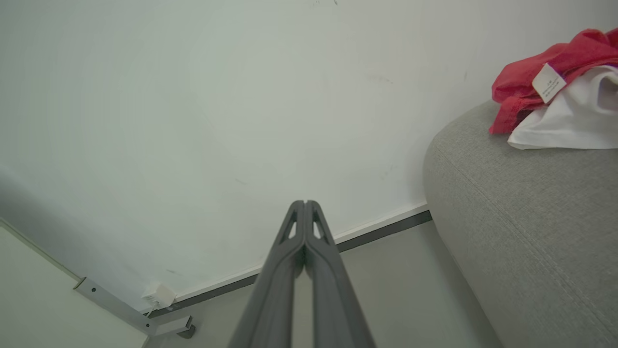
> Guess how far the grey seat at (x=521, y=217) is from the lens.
About 0.230 metres from the camera.
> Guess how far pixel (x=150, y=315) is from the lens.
About 1.026 metres from the camera.
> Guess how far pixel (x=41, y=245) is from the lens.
About 0.843 metres from the camera.
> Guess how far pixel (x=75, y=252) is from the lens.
About 0.856 metres from the camera.
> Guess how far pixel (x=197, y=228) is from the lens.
About 0.753 metres from the camera.
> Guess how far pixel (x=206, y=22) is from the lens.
About 0.452 metres from the camera.
